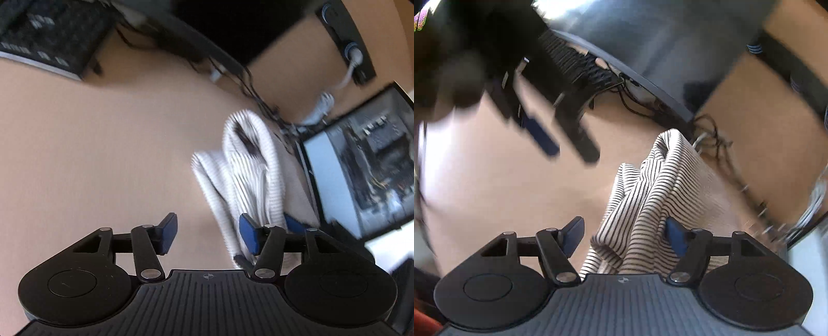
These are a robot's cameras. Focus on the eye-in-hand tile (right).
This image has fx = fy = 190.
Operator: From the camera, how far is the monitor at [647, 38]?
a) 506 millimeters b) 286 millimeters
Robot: b)
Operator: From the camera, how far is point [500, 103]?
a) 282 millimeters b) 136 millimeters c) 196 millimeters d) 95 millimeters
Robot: b)
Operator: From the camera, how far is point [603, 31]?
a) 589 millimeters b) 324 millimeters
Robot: b)
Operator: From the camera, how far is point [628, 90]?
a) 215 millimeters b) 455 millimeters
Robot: b)
